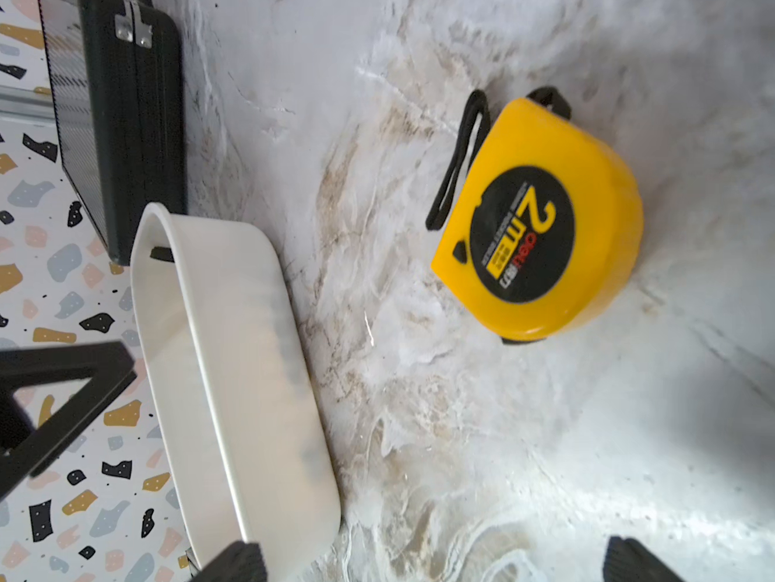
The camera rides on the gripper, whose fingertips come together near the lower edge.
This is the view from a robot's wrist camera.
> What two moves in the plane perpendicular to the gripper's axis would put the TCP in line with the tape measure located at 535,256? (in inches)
Right: 1.0 in, then up: 2.3 in.
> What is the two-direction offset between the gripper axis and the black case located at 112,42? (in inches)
Left: 9.9 in, then up: 5.5 in.
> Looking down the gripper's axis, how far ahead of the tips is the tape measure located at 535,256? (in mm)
42 mm.
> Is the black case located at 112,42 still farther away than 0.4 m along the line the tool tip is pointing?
No.
